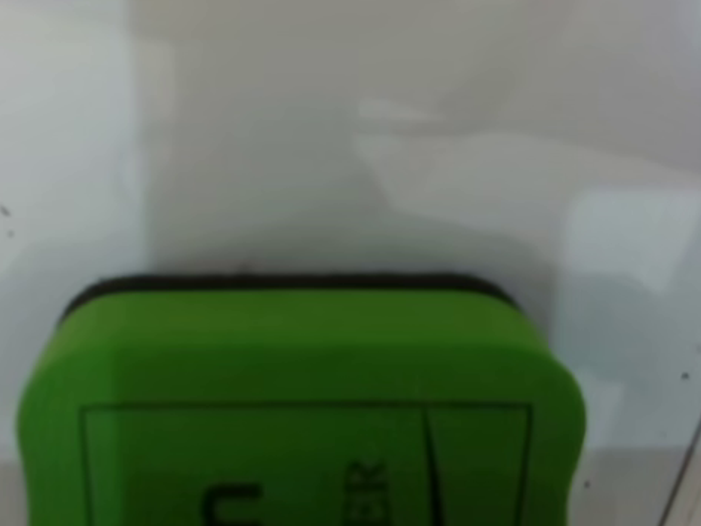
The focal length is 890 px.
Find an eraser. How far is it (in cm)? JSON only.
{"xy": [301, 483], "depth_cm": 9.0}
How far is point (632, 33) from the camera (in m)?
0.09
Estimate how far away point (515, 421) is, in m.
0.09
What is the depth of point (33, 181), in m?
0.10
